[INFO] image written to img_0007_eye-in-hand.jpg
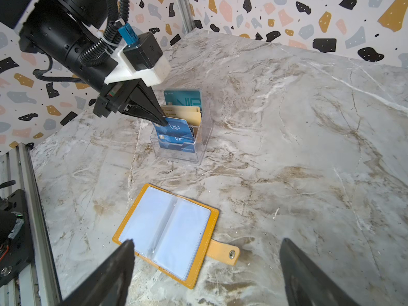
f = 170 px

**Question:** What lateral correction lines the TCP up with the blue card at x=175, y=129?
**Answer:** 5.8 cm to the left

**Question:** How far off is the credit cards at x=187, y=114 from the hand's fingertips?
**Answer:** ~27.4 cm

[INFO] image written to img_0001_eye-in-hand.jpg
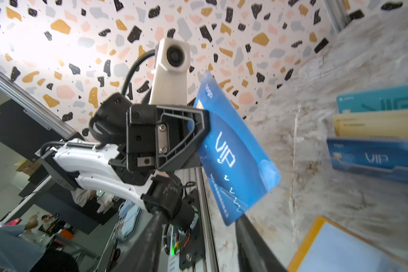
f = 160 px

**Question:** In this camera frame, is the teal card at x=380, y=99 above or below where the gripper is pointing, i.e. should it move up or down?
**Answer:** Up

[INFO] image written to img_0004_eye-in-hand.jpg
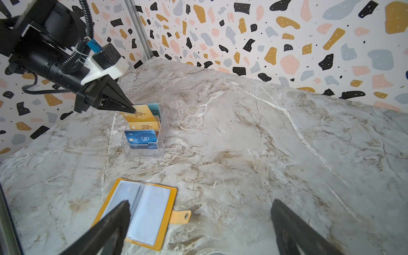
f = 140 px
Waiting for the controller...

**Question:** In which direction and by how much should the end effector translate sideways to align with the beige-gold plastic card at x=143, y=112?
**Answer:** 14.3 cm to the left

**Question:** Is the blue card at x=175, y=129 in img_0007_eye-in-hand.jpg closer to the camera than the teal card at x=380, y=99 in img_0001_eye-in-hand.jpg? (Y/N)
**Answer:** N

